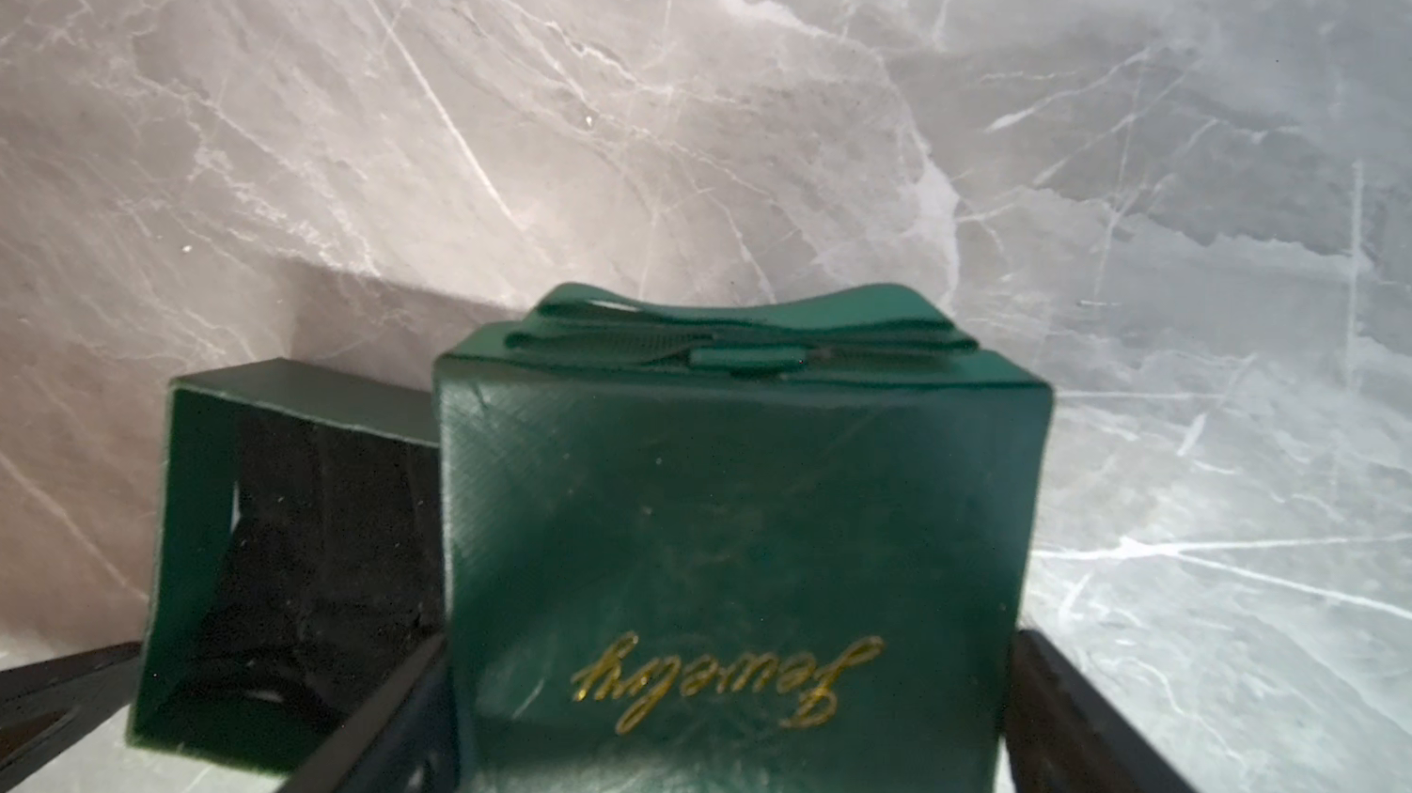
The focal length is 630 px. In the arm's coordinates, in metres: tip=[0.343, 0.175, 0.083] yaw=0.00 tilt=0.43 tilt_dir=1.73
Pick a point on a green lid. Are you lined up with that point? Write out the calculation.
Green lid: at (732, 517)
Spot straight below the gripper: (738, 667)
Gap right in the image ≈ 0.000 m
Gap up in the image ≈ 0.023 m
Image right, in the arm's axes = (cos(yaw), sin(yaw)) = (cos(0.00), sin(0.00)) = (1.000, 0.000)
Image up, in the arm's axes = (-sin(yaw), cos(yaw)) = (0.000, 1.000)
Move = gap right × image right + gap up × image up = 0.000 × (1.000, 0.000) + 0.023 × (0.000, 1.000) = (0.000, 0.023) m
Target = tip + move = (0.343, 0.175) + (0.000, 0.023) = (0.343, 0.198) m
Distance to move = √(0.000² + 0.023²) = 0.023 m
Lined up (within 0.02 m)? 0.023 ≥ 0.02, so no
